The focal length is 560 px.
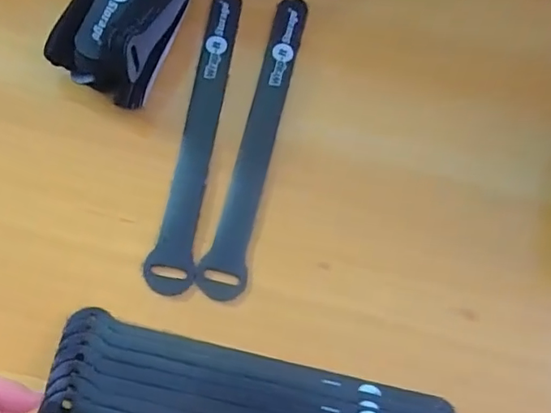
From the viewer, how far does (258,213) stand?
1.045ft

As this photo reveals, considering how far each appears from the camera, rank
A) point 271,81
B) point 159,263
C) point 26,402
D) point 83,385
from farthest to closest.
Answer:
1. point 271,81
2. point 159,263
3. point 83,385
4. point 26,402

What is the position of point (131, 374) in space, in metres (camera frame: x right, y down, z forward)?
(-0.072, 0.085, 0.276)

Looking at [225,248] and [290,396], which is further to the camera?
[225,248]

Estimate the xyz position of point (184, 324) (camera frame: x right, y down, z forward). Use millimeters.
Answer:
(-48, 62, 293)

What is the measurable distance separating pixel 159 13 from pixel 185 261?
0.14m

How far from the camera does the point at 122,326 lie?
285 millimetres

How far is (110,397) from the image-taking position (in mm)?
269

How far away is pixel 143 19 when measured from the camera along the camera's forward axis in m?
0.31

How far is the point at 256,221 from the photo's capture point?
0.32 meters

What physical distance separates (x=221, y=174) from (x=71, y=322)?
0.12 meters

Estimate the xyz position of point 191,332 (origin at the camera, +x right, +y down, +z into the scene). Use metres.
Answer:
(-0.045, 0.066, 0.292)

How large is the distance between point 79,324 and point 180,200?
87 millimetres

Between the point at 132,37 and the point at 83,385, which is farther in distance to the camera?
the point at 132,37

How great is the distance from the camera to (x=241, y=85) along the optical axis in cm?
35.4

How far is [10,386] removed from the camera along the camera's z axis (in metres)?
0.24

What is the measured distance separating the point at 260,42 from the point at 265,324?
0.604 feet

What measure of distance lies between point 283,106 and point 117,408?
0.654 ft

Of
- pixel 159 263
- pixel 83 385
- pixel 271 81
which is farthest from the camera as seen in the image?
pixel 271 81

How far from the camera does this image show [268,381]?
282mm

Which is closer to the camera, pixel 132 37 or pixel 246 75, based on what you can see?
pixel 132 37

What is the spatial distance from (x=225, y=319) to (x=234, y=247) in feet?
0.13

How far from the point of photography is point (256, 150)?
336 mm
